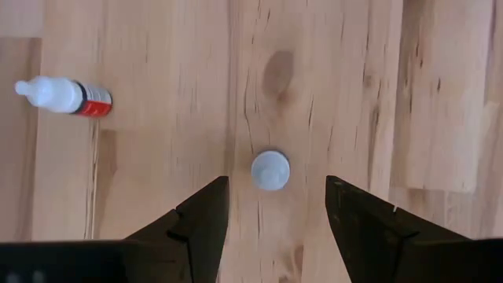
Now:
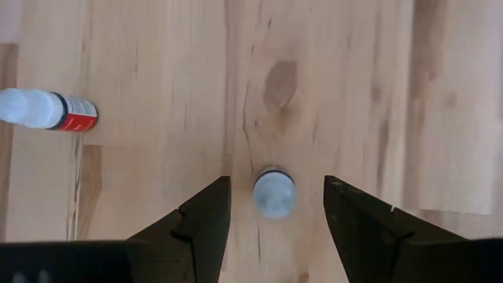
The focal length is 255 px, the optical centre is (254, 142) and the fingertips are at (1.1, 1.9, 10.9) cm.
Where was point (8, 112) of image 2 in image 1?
[38, 97]
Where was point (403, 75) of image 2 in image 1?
[393, 63]
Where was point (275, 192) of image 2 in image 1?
[272, 170]
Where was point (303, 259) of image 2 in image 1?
[299, 233]
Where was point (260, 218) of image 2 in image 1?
[259, 194]
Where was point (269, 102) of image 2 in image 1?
[267, 89]
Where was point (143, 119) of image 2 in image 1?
[153, 106]
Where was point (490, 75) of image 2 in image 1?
[476, 63]
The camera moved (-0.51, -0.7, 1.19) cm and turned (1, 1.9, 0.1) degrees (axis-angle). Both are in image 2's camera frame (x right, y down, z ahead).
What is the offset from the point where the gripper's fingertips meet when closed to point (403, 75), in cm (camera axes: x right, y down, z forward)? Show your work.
Match in image 1: (393, 63)
Lens distortion: small
With the camera's turn undone = (393, 63) rotated by (-1, -1.9, -0.1) degrees = (381, 69)
Disparity in x = 381 − 403 = -22 px
Pixels from centre = 381 − 254 = 127 px
Depth = (focal length × move right − pixels from centre × move ahead) / disparity = (255 × (-0.51) − 127 × 1.19) / (-22) = (-130.05 − 151.13) / (-22) = -281.18 / (-22) = 12.8 cm
Right of the camera = (x − centre x) × depth / focal length = (403 − 254) × 12.8 / 255 = 7.5 cm
Down from the camera = (y − centre y) × depth / focal length = (75 − 142) × 12.8 / 255 = -3.4 cm
Offset = (right, down, depth) − fingertips = (7.5, -3.4, 12.8) − (1.1, 1.9, 10.9) = (6.4, -5.3, 1.9) cm
Would the fingertips close on that exact spot? no
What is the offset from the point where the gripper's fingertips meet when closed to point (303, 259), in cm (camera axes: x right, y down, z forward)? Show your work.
Match in image 1: (299, 233)
Lens distortion: small
With the camera's turn undone = (299, 233) rotated by (-1, -1.9, -0.1) degrees = (291, 237)
Disparity in y = 237 − 259 = -22 px
Pixels from centre = 237 − 142 = 95 px
Depth = (focal length × move down − pixels from centre × move ahead) / disparity = (255 × (-0.7) − 95 × 1.19) / (-22) = (-178.5 − 113.05) / (-22) = -291.55 / (-22) = 13.3 cm
Right of the camera = (x − centre x) × depth / focal length = (303 − 254) × 13.3 / 255 = 2.6 cm
Down from the camera = (y − centre y) × depth / focal length = (259 − 142) × 13.3 / 255 = 6.1 cm
Offset = (right, down, depth) − fingertips = (2.6, 6.1, 13.3) − (1.1, 1.9, 10.9) = (1.5, 4.2, 2.4) cm
Would the fingertips close on that exact spot? no
